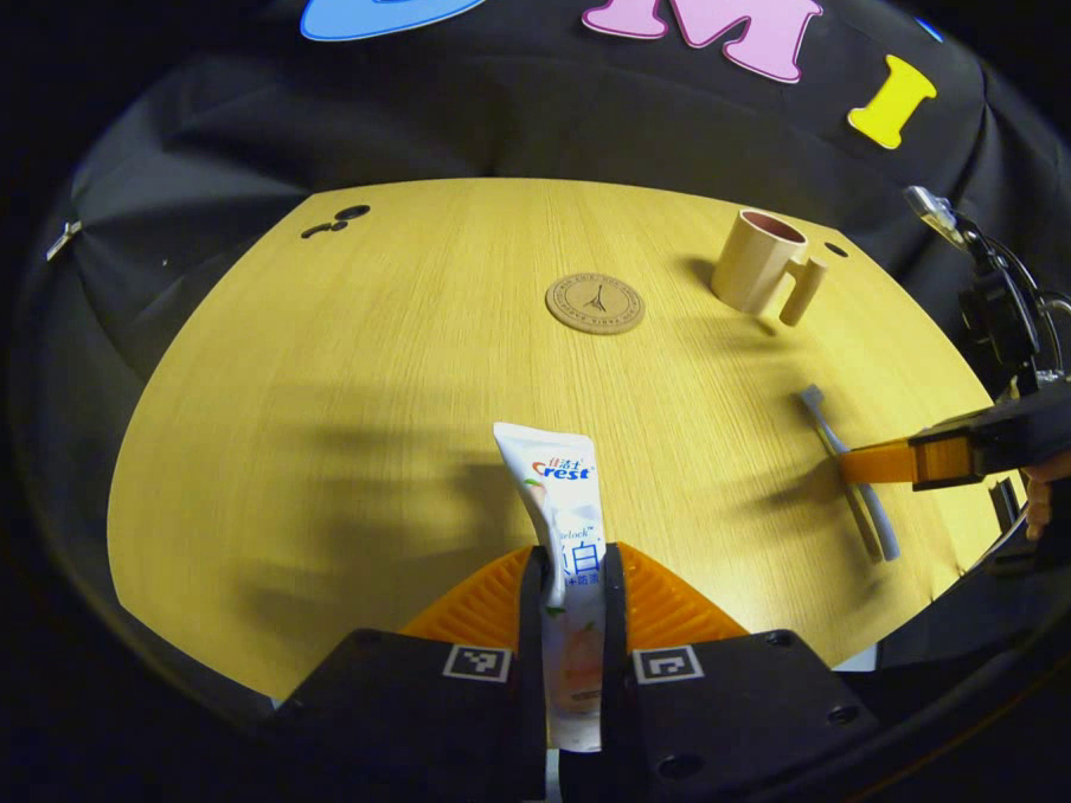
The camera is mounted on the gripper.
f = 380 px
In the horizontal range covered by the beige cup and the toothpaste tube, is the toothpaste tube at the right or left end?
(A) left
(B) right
A
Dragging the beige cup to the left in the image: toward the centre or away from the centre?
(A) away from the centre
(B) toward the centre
B
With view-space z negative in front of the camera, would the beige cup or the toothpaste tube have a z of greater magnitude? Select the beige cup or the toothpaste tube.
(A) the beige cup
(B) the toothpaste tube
A
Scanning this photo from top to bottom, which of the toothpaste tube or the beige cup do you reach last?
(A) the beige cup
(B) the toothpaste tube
B
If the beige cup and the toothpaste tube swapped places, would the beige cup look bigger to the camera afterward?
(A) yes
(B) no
A
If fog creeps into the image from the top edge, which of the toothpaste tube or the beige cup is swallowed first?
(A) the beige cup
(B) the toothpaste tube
A
